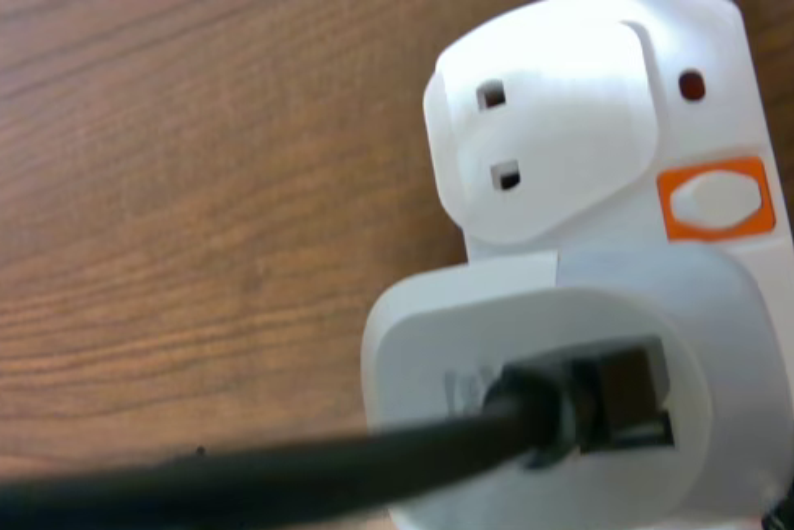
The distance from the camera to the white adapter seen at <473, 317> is 81 mm.
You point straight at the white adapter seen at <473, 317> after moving 1 mm to the right and 34 mm up.
